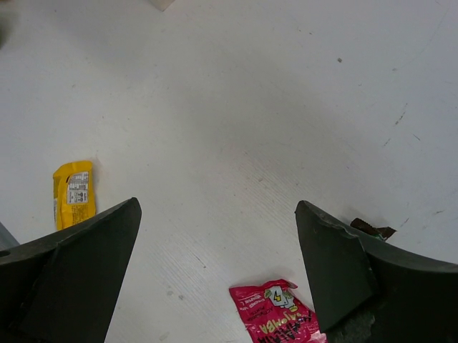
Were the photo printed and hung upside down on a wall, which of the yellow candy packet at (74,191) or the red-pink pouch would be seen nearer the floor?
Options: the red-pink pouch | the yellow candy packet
the yellow candy packet
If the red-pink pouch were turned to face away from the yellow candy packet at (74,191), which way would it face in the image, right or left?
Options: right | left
right
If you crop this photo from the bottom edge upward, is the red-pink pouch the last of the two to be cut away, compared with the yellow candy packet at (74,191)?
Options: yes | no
no
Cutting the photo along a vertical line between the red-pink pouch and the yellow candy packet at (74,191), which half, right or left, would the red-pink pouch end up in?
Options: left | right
right
